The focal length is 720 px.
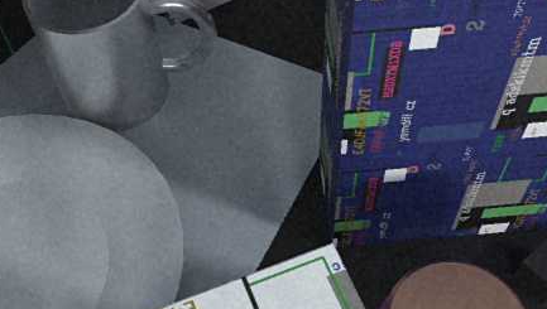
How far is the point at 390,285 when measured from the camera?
1.316ft

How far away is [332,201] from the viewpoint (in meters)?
0.388

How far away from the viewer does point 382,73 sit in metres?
0.287

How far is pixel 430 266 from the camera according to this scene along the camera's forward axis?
0.294m

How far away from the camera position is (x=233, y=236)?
41.9cm

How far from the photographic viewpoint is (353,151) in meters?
0.333

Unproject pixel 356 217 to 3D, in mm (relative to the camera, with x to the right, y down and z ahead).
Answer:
(45, 34, 386)

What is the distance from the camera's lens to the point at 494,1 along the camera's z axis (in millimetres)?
259

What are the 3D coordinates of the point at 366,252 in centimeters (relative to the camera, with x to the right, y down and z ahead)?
(5.3, 5.6, 41.3)

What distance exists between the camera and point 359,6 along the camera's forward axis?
0.255m

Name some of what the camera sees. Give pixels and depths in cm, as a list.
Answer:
- box (531, 28): 27.3 cm
- mug (113, 54): 40.6 cm
